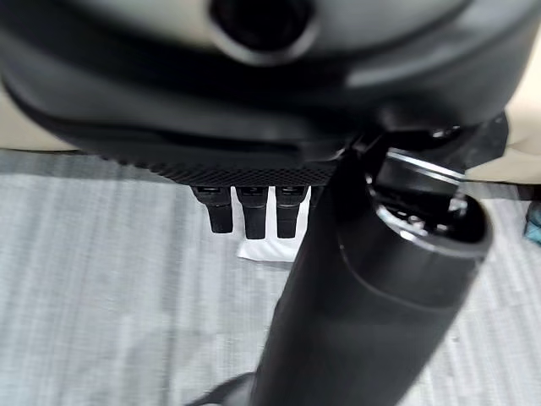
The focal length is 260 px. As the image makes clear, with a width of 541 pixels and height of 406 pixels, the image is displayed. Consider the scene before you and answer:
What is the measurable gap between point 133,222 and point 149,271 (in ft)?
0.48

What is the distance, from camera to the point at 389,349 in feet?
0.25

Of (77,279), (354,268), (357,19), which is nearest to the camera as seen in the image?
(357,19)

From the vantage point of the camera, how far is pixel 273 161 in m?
0.07

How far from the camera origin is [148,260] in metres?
0.68

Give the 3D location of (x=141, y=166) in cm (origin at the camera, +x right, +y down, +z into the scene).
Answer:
(-4.6, -1.5, 8.4)

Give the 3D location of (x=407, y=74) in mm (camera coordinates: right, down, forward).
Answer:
(26, -29, 54)

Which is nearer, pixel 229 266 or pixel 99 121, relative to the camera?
pixel 99 121

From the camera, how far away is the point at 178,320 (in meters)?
0.65

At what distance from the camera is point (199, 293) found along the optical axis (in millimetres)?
675

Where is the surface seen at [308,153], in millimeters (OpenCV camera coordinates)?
(6, -15, 65)

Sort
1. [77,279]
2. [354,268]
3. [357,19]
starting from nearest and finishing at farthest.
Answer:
[357,19]
[354,268]
[77,279]

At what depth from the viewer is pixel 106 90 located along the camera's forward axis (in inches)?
2.48

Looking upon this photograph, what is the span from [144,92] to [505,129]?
0.293 feet

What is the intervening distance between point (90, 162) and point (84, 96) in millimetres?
872

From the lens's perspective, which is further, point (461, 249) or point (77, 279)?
point (77, 279)

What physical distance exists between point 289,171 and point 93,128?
0.06 metres

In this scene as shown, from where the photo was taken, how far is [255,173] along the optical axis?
0.08 metres

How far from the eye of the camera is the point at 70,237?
2.207 ft

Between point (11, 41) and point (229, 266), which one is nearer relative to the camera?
point (11, 41)

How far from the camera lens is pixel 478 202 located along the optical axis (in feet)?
0.22

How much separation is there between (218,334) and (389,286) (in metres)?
0.68

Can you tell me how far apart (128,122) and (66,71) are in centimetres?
1.6
